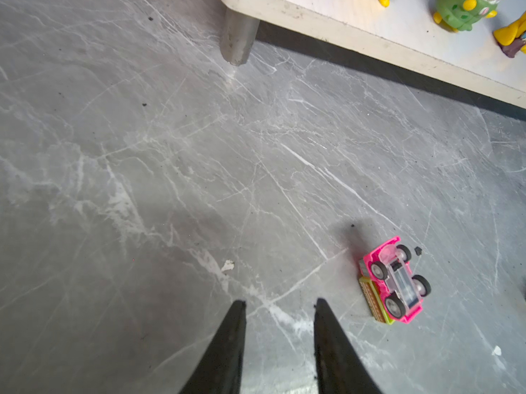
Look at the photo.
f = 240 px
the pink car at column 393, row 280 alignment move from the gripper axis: Right: 7.4 centimetres and down: 3.9 centimetres.
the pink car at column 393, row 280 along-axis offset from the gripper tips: 4.7 centimetres.
